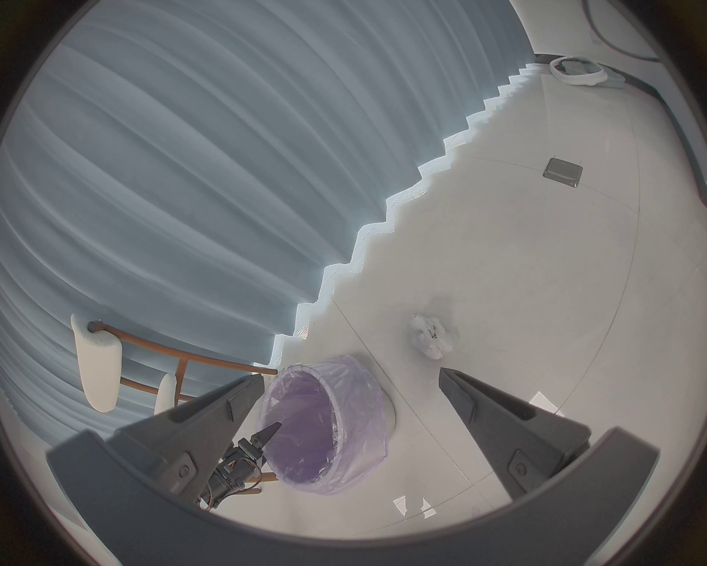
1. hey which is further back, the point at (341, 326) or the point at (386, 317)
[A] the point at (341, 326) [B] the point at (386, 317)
A
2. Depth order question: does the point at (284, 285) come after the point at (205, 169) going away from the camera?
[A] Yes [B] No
A
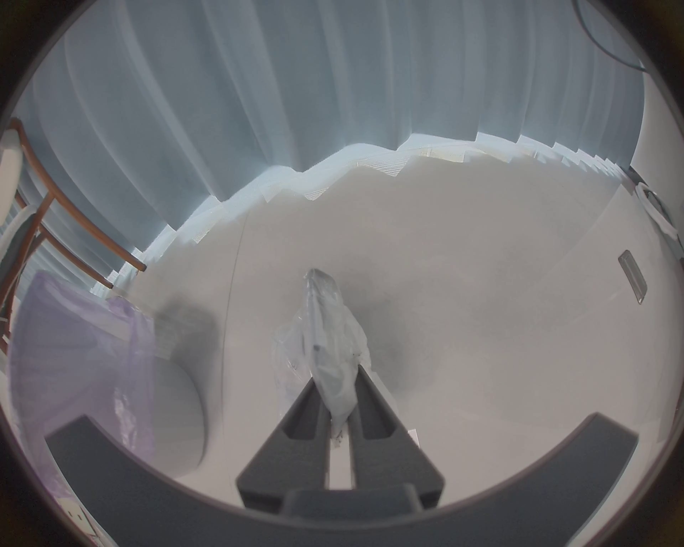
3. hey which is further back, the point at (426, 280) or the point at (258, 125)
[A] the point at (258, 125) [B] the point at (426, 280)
A
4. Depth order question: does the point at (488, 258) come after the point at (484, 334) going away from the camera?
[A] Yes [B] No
A
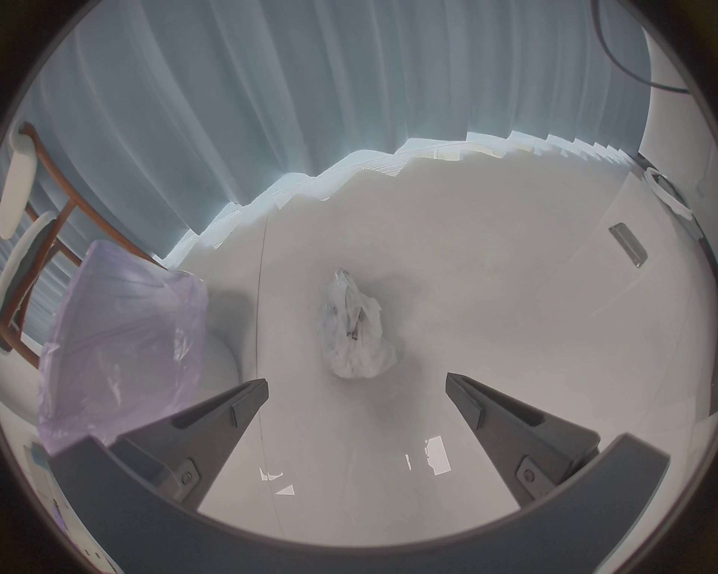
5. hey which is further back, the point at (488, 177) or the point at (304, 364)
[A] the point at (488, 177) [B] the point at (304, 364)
A
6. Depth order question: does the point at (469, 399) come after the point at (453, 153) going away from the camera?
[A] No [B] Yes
A
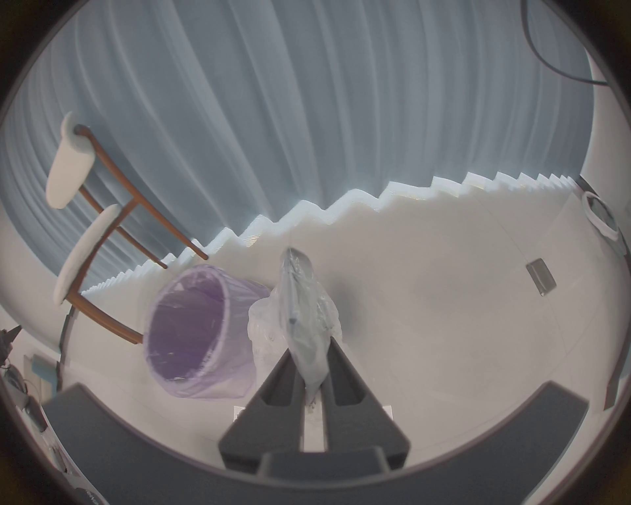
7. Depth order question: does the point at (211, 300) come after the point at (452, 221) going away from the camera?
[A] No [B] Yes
A
